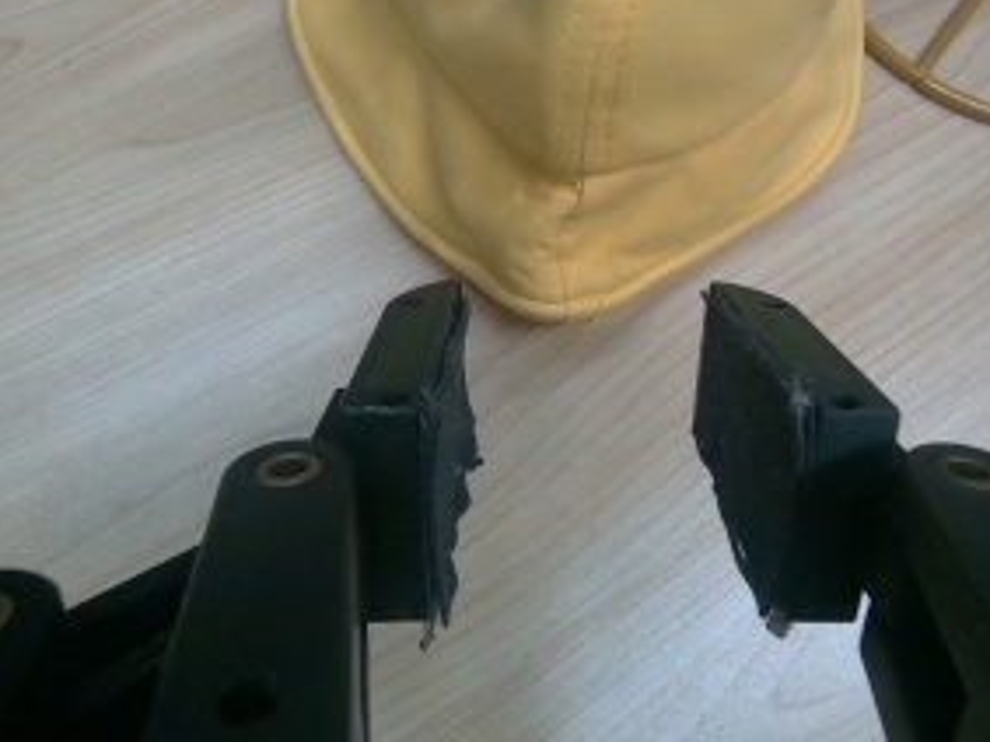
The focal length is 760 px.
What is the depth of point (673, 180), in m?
0.193
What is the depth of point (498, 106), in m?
0.176
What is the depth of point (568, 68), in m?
0.157
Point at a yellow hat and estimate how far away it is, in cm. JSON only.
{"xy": [589, 82], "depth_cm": 15.8}
